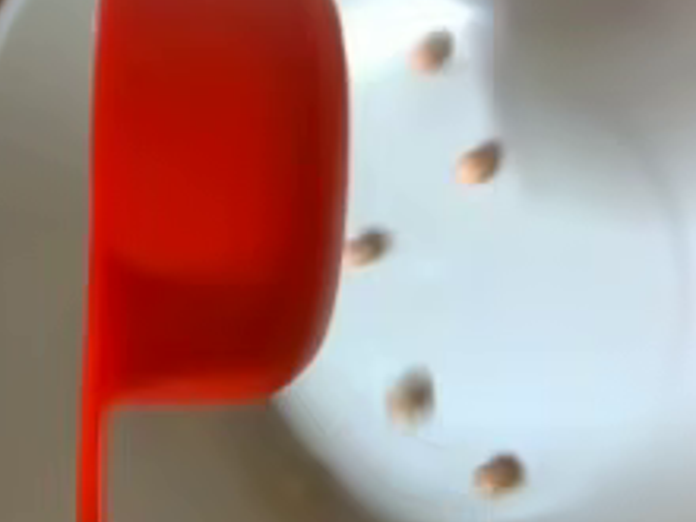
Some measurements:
Q1. Estimate, in the real 3D scene, the distance from point [30, 273] to the bowl at [422, 238].
a: 3 inches b: 7 inches c: 2 inches
A1. a

Q2. Estimate, in the real 3D scene, the distance from point [400, 397] to point [444, 109].
a: 4 inches b: 2 inches
A2. b

Q3. Estimate, in the real 3D scene, the distance from point [197, 267] to point [242, 463].
a: 12 inches b: 56 inches c: 6 inches d: 26 inches
A3. c

Q4. Estimate, in the real 3D scene, the distance from point [235, 194] to point [216, 453].
a: 19 inches b: 36 inches c: 6 inches d: 10 inches
A4. c

Q5. i need the depth for the bowl at [422, 238]
a: 18 inches b: 9 inches
A5. b

